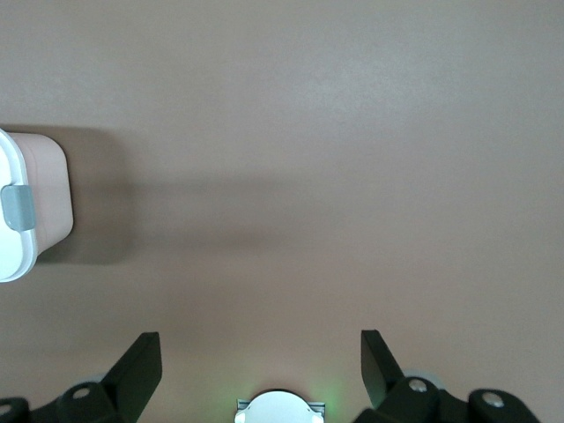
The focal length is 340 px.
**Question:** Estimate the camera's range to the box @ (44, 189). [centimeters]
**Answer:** 51.2

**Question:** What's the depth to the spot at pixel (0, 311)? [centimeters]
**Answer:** 69.5

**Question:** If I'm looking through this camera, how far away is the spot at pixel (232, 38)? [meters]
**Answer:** 0.545

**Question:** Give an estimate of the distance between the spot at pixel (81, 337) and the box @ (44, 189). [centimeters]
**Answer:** 35.3

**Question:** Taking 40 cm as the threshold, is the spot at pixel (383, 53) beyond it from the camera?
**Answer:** yes

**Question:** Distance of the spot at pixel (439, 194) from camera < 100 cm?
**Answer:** yes

